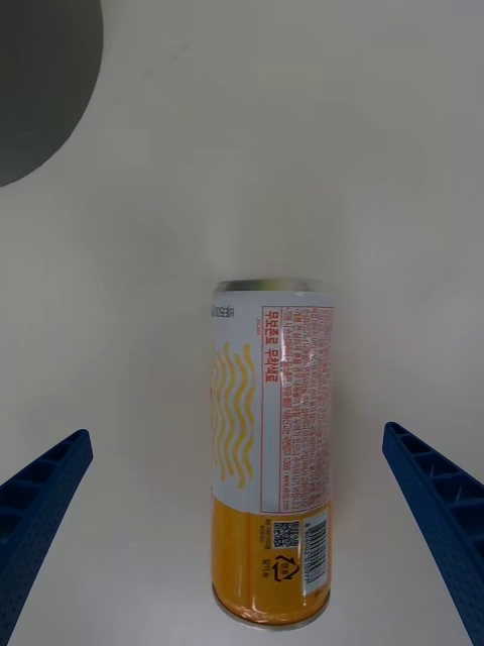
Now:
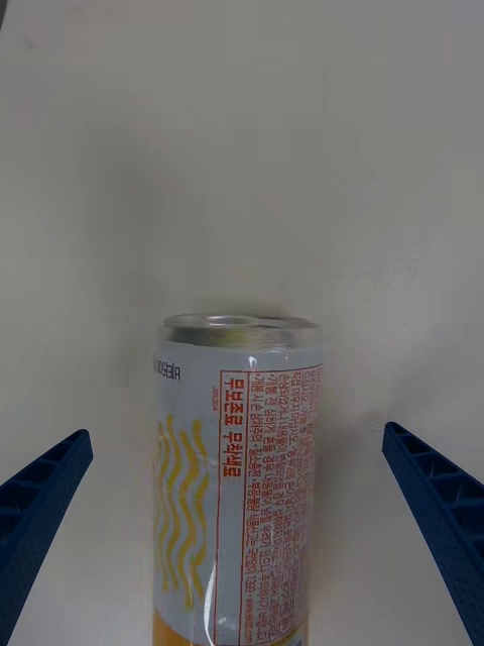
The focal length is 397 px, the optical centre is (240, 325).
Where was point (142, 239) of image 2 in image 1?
[193, 234]
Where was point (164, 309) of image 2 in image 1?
[211, 285]
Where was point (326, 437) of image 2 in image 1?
[339, 380]
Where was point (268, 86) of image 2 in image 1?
[285, 119]
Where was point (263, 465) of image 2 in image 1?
[293, 373]
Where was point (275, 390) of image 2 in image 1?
[300, 319]
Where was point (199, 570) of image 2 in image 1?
[249, 455]
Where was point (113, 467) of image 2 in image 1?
[171, 413]
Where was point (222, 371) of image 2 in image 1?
[263, 307]
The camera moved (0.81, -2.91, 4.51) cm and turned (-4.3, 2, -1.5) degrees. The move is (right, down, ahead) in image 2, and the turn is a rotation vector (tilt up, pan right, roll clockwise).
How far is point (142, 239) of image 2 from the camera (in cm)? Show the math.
Match in image 1: (193, 234)
Lens distortion: small
Corrected for the turn = (193, 234) rotated by (4.3, -2, 1.5) degrees = (181, 200)
Shift in x = 181 - 142 = 39 px
Pixels from centre = 181 - 240 = -59 px
Depth = (focal length * move right - pixels from centre * move ahead) / shift = (397 * 0.81 - (-59) * 4.51) / 39 = (321.57 - (-266.09)) / 39 = 587.66 / 39 = 15.1 cm
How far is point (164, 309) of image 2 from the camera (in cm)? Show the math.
Match in image 1: (211, 285)
Lens distortion: small
Corrected for the turn = (211, 285) rotated by (4.3, -2, 1.5) degrees = (198, 253)
Shift in y = 253 - 309 = -56 px
Pixels from centre = 253 - 325 = -72 px
Depth = (focal length * move down - pixels from centre * move ahead) / shift = (397 * (-2.91) - (-72) * 4.51) / (-56) = (-1155.27 - (-324.72)) / (-56) = -830.55 / (-56) = 14.8 cm
